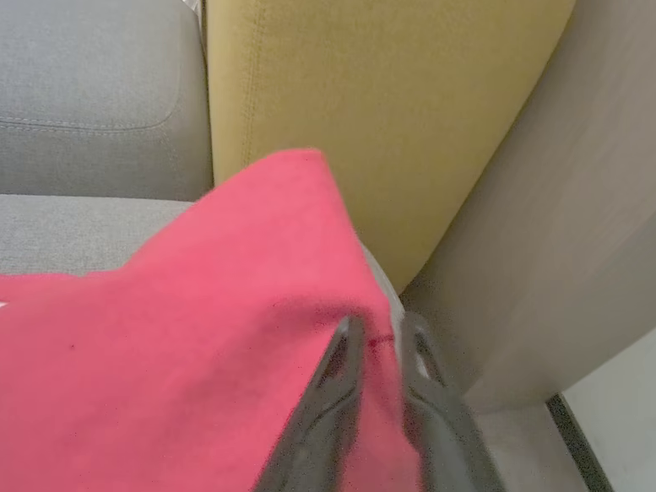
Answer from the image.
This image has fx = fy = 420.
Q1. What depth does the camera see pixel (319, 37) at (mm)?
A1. The depth is 350mm.

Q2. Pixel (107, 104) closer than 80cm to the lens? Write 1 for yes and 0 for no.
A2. 1

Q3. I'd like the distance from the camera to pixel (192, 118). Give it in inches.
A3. Roughly 20.5in.

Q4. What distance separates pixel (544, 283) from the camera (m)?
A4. That's 0.421m.

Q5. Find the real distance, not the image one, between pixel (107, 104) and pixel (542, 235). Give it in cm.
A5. Roughly 47.7cm.

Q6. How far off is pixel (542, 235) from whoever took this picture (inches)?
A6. 16.8in, roughly.

